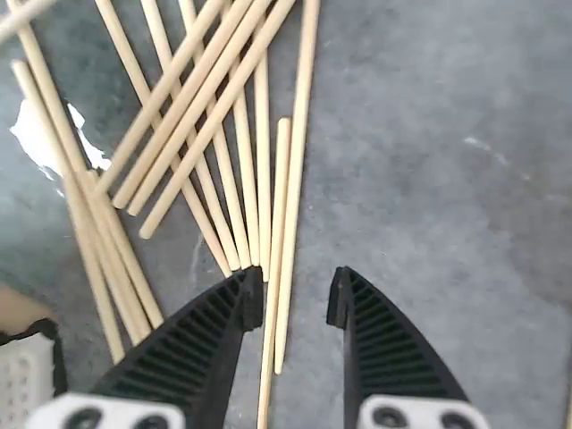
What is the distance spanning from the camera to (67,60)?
175mm

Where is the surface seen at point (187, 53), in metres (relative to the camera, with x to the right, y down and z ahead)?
(-0.044, -0.067, 0.168)

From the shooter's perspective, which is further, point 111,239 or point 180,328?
point 111,239

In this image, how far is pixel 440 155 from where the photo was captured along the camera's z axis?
0.600ft

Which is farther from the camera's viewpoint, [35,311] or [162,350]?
[35,311]

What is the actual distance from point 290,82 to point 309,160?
1.37 inches

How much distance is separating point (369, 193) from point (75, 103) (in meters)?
0.138

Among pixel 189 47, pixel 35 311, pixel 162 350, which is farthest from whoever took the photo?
pixel 35 311

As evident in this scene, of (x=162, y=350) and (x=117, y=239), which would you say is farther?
(x=117, y=239)

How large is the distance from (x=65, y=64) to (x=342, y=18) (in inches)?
4.74

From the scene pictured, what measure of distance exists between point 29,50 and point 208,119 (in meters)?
0.081

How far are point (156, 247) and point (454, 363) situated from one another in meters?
0.166

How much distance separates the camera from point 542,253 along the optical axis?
0.641 feet

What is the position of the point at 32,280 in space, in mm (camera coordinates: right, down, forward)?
(-133, 33, 206)

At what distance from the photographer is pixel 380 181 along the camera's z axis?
0.187m

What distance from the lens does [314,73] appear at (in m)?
0.174

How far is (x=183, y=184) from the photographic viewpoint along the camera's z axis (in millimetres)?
182

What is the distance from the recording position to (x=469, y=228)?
7.57 inches

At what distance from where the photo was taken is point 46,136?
18.3cm

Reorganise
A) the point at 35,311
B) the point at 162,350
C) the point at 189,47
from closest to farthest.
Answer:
the point at 162,350, the point at 189,47, the point at 35,311

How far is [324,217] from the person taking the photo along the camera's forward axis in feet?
0.632

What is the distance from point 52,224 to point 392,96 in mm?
171

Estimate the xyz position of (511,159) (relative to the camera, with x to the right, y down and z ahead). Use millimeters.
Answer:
(98, -25, 182)
